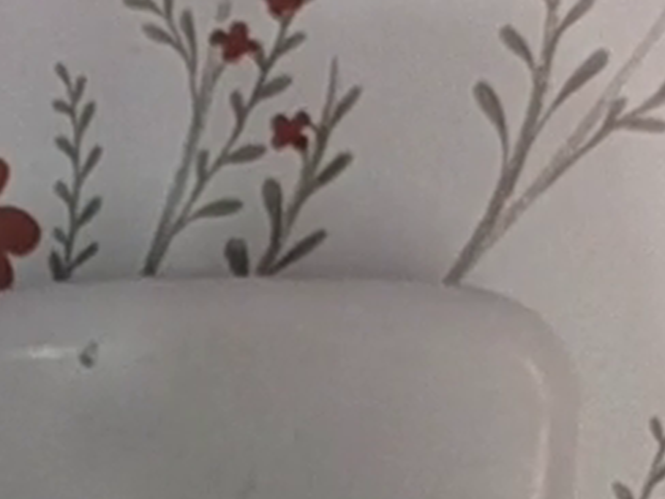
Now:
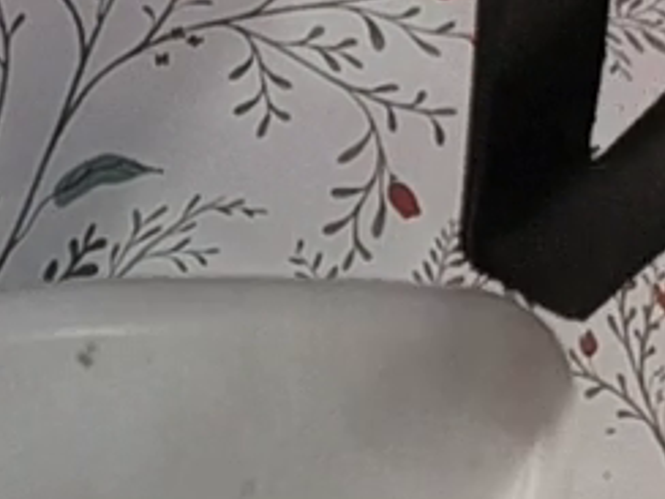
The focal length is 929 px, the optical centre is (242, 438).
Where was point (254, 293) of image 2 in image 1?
moved
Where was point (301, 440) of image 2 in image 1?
moved
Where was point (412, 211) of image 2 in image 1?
out of view
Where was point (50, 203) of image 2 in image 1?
out of view
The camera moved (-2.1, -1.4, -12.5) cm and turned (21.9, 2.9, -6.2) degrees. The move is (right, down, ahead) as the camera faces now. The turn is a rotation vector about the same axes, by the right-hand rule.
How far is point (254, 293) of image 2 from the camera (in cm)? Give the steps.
Same point in image 1: it moved, so can't triangulate
Estimated depth: about 6.9 cm
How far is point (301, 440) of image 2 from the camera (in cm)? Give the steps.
Same point in image 1: it moved, so can't triangulate
Estimated depth: about 6.8 cm
